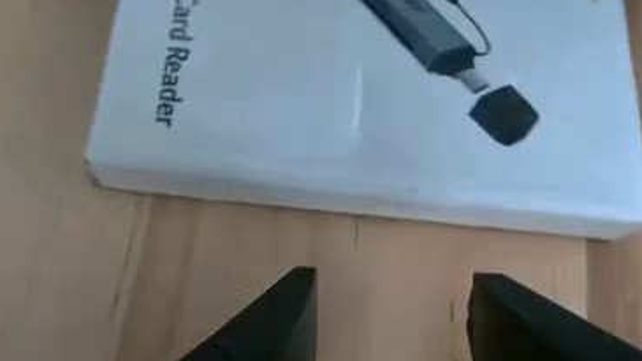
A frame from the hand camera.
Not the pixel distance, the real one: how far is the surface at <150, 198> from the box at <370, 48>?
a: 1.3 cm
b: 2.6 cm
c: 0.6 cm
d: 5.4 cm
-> d
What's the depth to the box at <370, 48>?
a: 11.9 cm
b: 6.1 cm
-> a
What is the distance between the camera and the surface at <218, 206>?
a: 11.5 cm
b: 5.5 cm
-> a
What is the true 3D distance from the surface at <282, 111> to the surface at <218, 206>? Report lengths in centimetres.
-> 2.3 cm.
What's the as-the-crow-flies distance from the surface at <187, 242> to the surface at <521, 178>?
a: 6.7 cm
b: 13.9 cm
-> a
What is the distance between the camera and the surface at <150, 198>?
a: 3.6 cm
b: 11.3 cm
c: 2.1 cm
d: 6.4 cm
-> b
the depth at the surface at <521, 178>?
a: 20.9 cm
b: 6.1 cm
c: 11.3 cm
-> c
